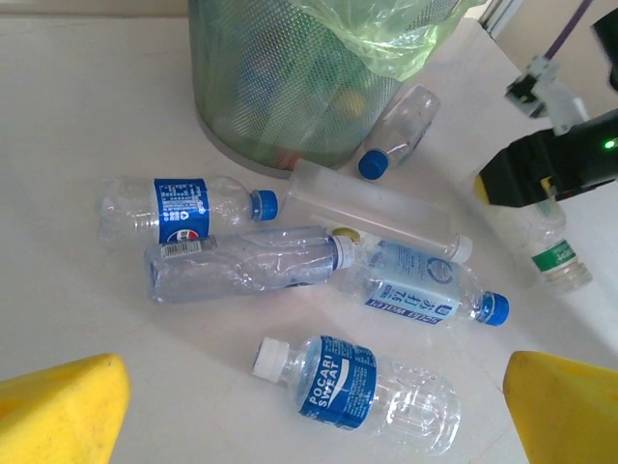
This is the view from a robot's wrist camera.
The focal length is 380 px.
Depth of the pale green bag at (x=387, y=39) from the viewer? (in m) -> 0.263 meters
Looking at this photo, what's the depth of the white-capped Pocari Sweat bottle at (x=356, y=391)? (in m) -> 0.276 meters
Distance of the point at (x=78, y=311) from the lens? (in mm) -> 306 millimeters
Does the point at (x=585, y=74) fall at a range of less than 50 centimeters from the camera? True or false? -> false
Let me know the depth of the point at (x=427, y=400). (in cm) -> 30.9 centimeters
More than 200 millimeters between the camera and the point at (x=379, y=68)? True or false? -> true
